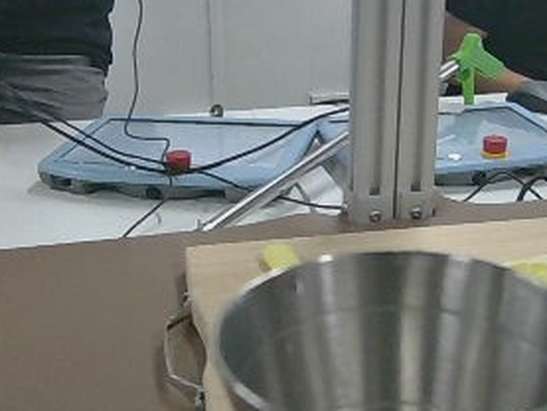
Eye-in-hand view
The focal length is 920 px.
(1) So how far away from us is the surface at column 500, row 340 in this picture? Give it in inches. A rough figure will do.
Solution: I'd say 5in.
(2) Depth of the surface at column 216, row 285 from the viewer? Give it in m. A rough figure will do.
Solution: I'd estimate 0.57m.
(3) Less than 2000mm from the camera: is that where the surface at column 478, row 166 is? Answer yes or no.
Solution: Yes.
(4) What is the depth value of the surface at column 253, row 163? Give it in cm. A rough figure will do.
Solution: Roughly 105cm from the viewpoint.
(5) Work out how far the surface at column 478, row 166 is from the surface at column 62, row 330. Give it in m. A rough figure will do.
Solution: About 0.62m, straight-line.
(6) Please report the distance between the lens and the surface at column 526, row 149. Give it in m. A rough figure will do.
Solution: Approximately 1.09m.
